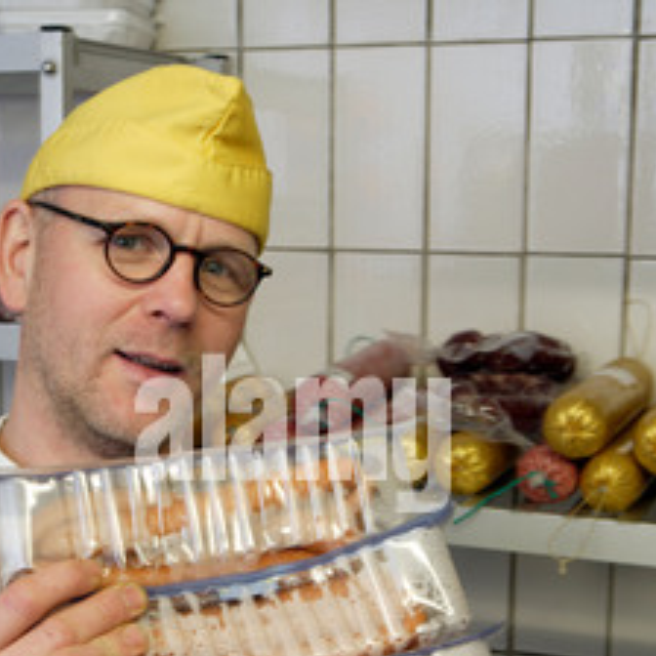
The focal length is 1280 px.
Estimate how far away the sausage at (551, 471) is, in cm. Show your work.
Opposite edges: (515, 475), (579, 475)
Real size ≈ 7.4 cm
Size in pixels = 579 - 515 = 64 px
Distance = focal length × real size / size in pixels = 1280 × 7.4 / 64 = 148.0 cm
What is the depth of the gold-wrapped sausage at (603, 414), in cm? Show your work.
Opposite edges: (550, 449), (645, 364)
Real size ≈ 14.2 cm
Size in pixels = √((645 - 550)² + (449 - 364)²) = 127 px
Distance = focal length × real size / size in pixels = 1280 × 14.2 / 127 = 143.1 cm
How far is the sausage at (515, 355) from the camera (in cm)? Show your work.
Opposite edges: (436, 352), (577, 358)
Real size ≈ 18.3 cm
Size in pixels = √((577 - 436)² + (358 - 352)²) = 141 px
Distance = focal length × real size / size in pixels = 1280 × 18.3 / 141 = 166.1 cm
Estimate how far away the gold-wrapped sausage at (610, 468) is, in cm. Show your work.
Opposite edges: (630, 430), (597, 514)
Real size ≈ 10.0 cm
Size in pixels = √((630 - 597)² + (514 - 430)²) = 90 px
Distance = focal length × real size / size in pixels = 1280 × 10.0 / 90 = 142.2 cm
